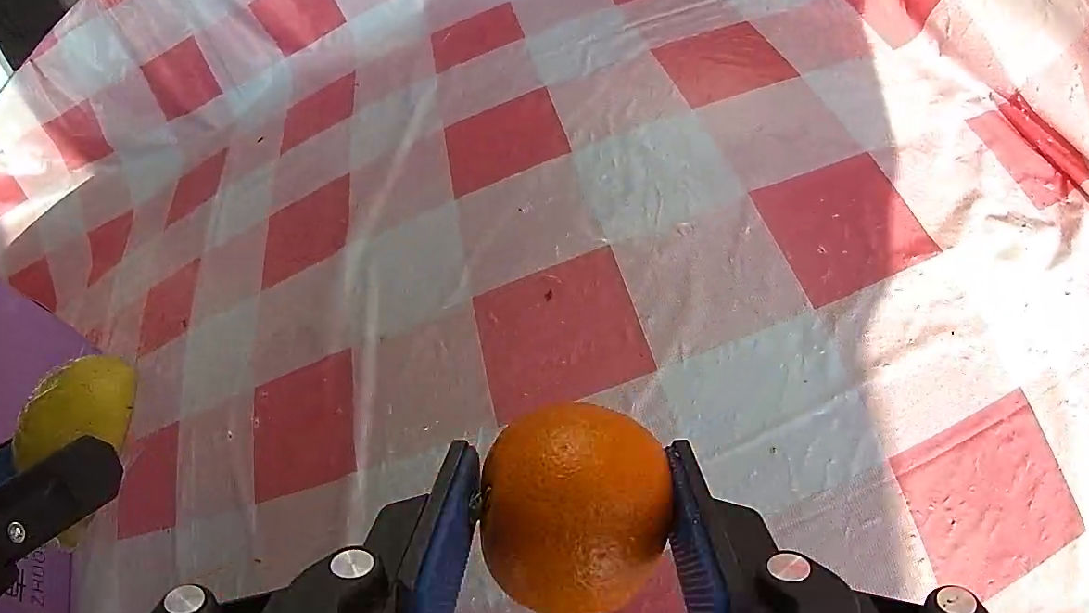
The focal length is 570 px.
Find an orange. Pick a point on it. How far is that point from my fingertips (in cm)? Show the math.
Where the fingertips would meet: at (572, 475), depth ≈ 12.9 cm
Orange: at (577, 490), depth ≈ 9.7 cm
Forward = object depth − fingertip depth = 9.7 − 12.9 = -3.2 cm
Right of the fingertips ≈ 0.1 cm
Down from the fingertips ≈ -0.6 cm
Straight-line distance = √(forward² + right² + down²) = √((-3.2)² + 0.1² + (-0.6)²) = 3.3 cm
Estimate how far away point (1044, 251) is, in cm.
16.0
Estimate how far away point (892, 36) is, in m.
0.228
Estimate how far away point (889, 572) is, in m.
0.134
